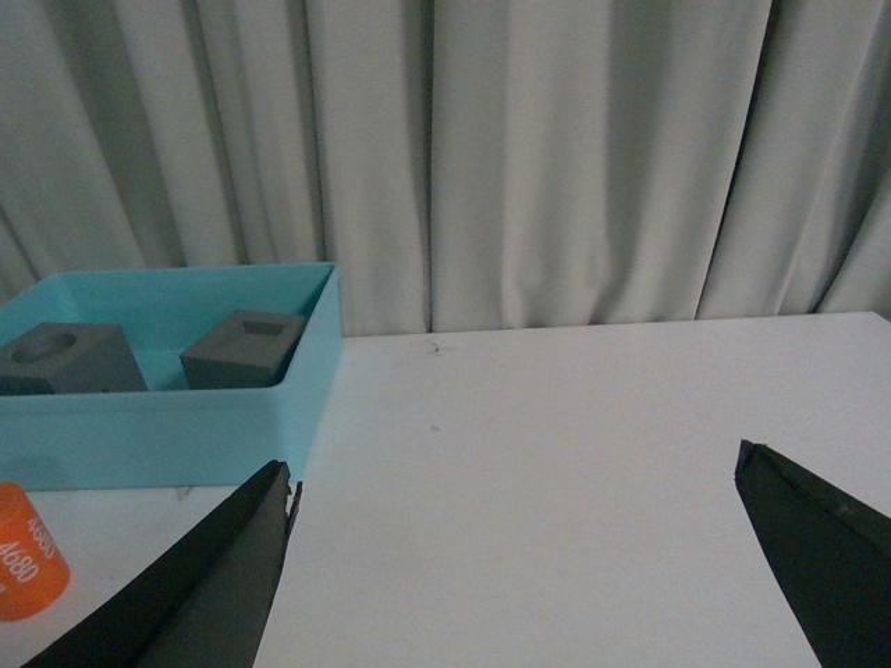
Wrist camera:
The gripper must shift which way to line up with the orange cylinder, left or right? left
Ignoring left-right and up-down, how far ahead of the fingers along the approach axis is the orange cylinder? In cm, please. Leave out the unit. 15
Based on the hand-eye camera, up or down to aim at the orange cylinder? down
